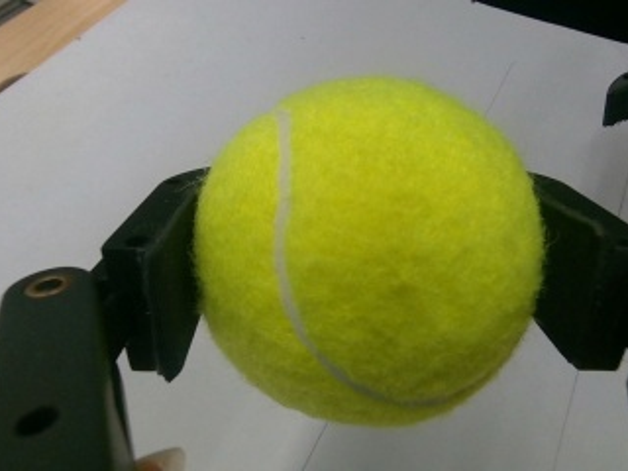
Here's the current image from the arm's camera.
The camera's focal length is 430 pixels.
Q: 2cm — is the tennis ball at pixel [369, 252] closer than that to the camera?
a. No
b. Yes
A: a
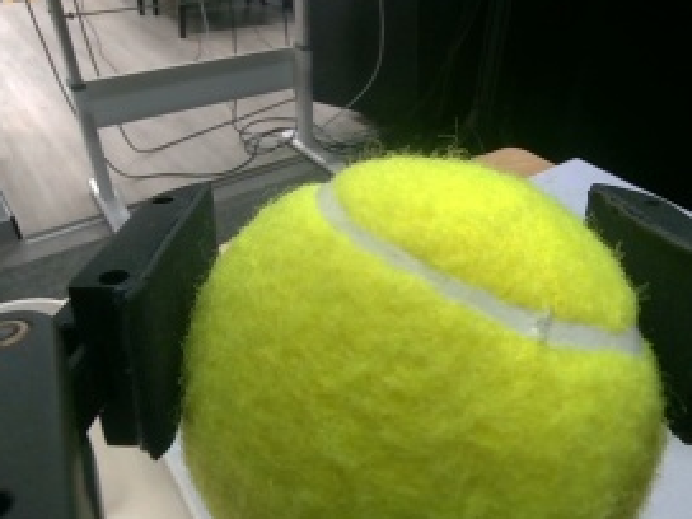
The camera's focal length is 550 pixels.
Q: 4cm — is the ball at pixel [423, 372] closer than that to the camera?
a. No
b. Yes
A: a
